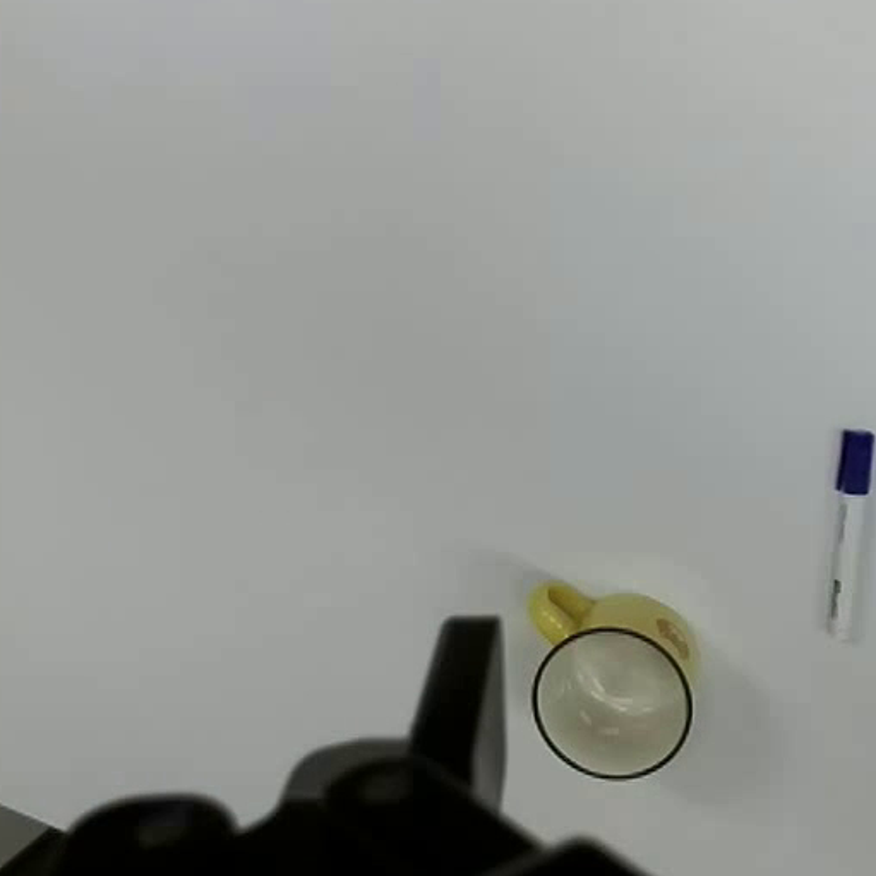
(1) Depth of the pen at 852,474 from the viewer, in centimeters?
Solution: 76.0 cm
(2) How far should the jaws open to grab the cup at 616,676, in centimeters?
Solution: 10.0 cm
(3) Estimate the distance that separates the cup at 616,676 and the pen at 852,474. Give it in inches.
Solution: 7.7 in
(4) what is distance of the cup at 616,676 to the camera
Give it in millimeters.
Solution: 796 mm
